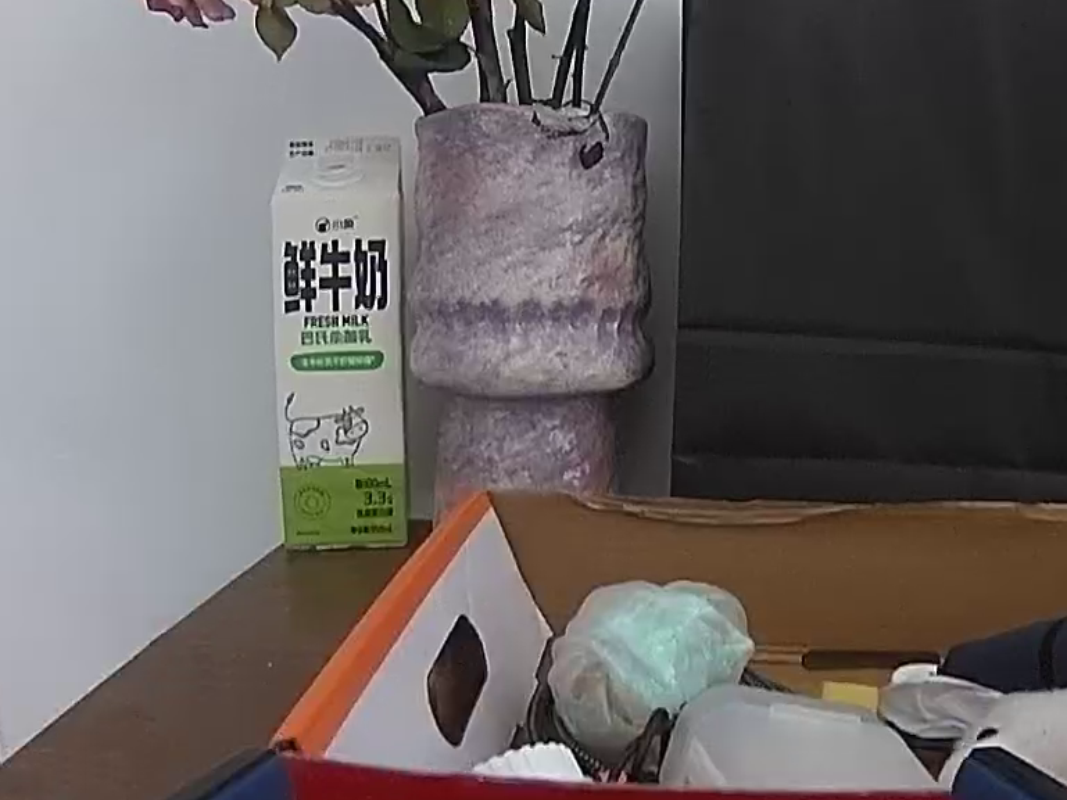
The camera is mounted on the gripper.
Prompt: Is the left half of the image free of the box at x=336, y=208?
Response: No

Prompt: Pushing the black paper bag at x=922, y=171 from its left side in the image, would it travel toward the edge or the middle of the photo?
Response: The edge

